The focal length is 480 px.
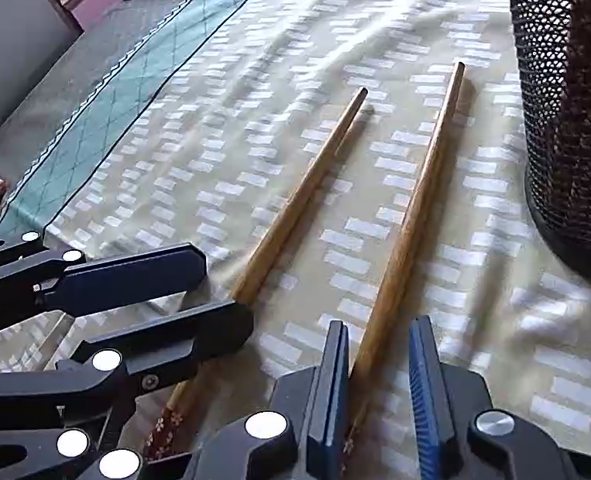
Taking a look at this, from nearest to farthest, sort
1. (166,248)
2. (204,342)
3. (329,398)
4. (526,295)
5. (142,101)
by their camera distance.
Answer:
(329,398) → (526,295) → (204,342) → (166,248) → (142,101)

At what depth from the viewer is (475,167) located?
15.1cm

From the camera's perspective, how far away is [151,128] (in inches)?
10.24

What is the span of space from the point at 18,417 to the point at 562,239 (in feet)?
0.49

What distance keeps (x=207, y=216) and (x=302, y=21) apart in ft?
0.45

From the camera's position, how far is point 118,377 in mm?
112

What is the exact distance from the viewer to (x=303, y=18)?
257 mm

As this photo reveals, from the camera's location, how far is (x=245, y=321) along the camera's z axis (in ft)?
0.48

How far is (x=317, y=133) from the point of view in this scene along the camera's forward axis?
194mm

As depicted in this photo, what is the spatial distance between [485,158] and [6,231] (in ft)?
0.96

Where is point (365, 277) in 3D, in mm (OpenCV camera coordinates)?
(22, 12, 146)

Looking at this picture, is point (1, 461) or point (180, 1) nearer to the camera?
point (1, 461)

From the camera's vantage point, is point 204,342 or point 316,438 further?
point 204,342

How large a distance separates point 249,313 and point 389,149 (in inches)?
3.13

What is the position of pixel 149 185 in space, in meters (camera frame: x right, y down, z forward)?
(-0.073, -0.026, 0.227)

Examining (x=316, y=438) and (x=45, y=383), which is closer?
(x=316, y=438)

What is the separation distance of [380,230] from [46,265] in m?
0.12

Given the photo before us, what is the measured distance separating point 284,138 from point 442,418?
14.7 centimetres

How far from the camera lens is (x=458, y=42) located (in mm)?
193

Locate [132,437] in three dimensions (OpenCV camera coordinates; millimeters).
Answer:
(-59, 68, 150)

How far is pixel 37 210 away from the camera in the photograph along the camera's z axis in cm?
26.8

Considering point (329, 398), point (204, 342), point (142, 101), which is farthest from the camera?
point (142, 101)

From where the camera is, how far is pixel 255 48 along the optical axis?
0.26m
